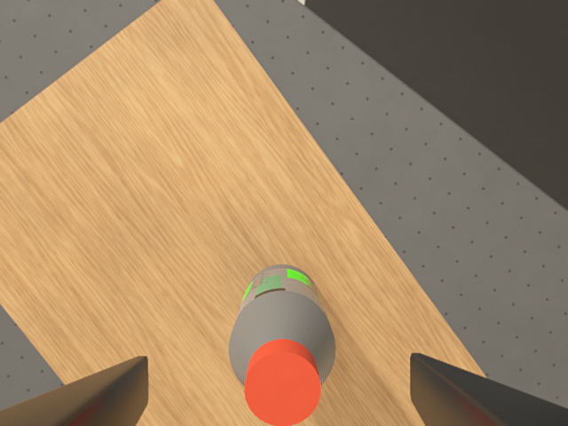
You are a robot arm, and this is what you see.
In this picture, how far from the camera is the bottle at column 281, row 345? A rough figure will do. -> 153 mm.
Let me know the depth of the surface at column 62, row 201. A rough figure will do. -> 262 mm.
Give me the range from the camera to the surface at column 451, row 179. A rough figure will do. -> 264 mm.
